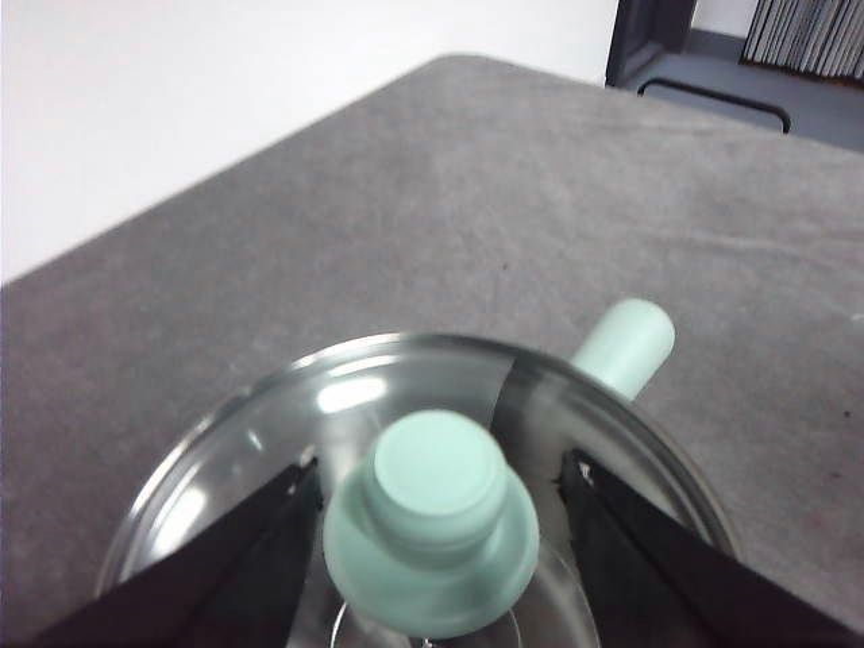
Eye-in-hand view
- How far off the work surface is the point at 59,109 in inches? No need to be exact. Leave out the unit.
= 4
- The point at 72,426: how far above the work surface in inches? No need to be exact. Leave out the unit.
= 0
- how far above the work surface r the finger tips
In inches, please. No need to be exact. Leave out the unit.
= 7
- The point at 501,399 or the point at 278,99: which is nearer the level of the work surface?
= point at 278,99
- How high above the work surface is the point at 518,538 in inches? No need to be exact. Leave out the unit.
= 6
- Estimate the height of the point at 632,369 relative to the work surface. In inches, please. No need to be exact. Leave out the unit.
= 4
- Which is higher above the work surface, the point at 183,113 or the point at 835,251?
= point at 183,113
